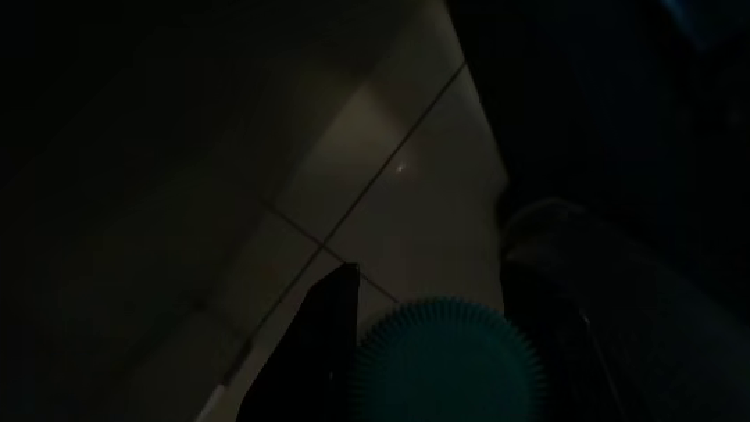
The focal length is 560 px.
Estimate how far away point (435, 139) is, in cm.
62.3
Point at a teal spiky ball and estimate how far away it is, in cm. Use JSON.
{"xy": [447, 379], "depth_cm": 7.8}
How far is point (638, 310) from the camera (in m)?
0.13
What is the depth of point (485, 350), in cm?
8.0
